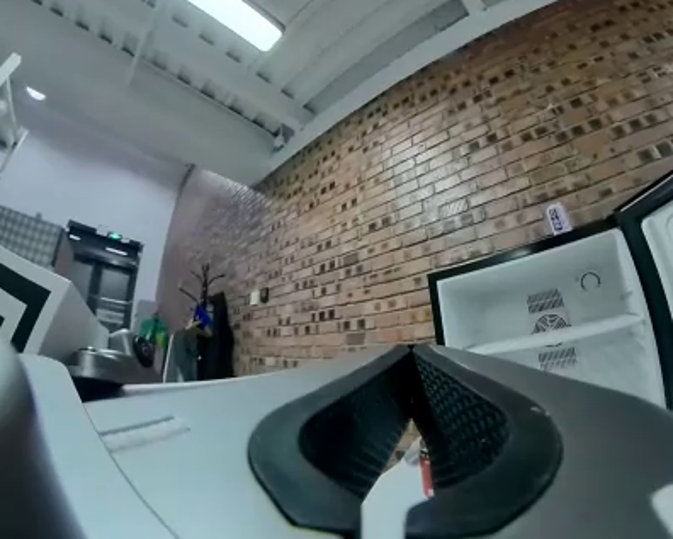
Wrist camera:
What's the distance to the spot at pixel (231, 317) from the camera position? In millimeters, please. 2188 millimeters
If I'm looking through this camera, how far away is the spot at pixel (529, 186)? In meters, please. 0.644 meters
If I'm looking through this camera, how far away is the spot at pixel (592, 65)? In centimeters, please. 43.6 centimeters
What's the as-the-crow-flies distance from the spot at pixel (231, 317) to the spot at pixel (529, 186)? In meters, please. 2.243 meters
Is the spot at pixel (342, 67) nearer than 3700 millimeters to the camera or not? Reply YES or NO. YES
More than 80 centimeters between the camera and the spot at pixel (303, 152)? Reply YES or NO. YES
